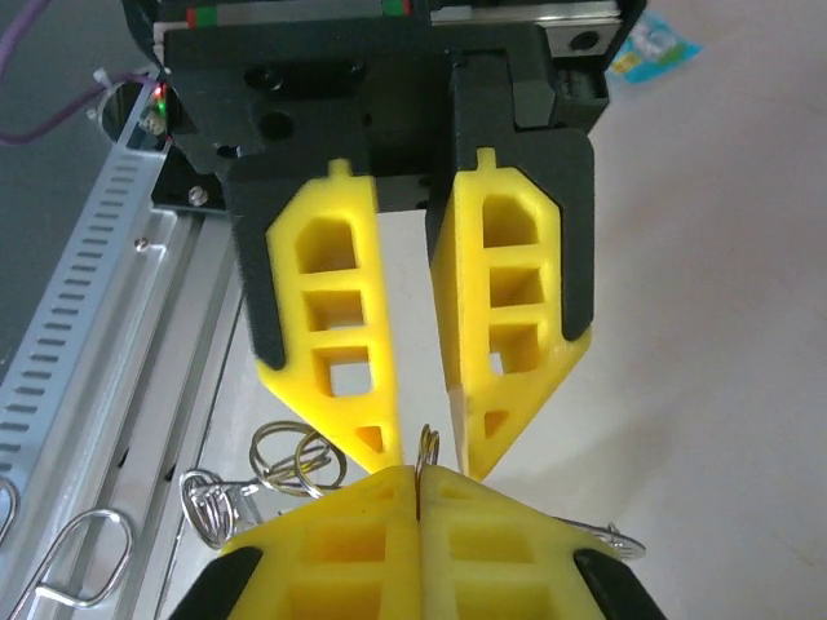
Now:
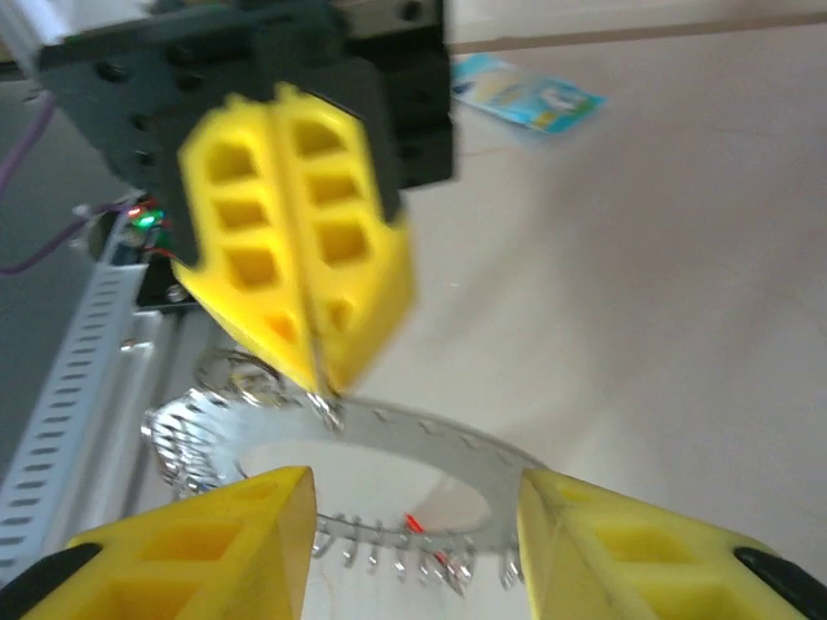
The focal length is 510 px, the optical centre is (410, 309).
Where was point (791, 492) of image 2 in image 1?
[778, 524]
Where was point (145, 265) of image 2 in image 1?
[163, 155]
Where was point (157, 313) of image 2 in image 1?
[173, 213]
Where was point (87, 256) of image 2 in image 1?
[101, 131]
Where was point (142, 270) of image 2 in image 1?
[161, 161]
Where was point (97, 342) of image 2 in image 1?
[109, 235]
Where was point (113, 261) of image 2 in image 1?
[129, 143]
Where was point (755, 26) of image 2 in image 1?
out of view
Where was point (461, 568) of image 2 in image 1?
hidden
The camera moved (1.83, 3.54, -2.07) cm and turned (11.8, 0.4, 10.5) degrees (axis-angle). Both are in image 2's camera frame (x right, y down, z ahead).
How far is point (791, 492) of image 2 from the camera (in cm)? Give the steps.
In image 1: (778, 524)
Lens distortion: small
Without the rotation = (778, 524) rotated by (-11.8, -0.4, -10.5) degrees = (856, 577)
Shift in y = 577 - 492 = 85 px
Pixels from centre = 577 - 309 = 268 px
Depth = (focal length · move down - pixels from centre · move ahead) / shift = (510 · 3.54 - 268 · (-2.07)) / 85 = (1805.4 - (-554.76)) / 85 = 2360.16 / 85 = 27.8 cm
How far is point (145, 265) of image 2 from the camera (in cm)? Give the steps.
In image 1: (163, 155)
Lens distortion: small
Without the rotation = (163, 155) rotated by (-11.8, -0.4, -10.5) degrees = (152, 309)
Shift in y = 309 - 265 = 44 px
Pixels from centre = 309 - 309 = 0 px
Depth = (focal length · move down - pixels from centre · move ahead) / shift = (510 · 3.54 - 0 · (-2.07)) / 44 = (1805.4 - 0) / 44 = 1805.4 / 44 = 41.0 cm
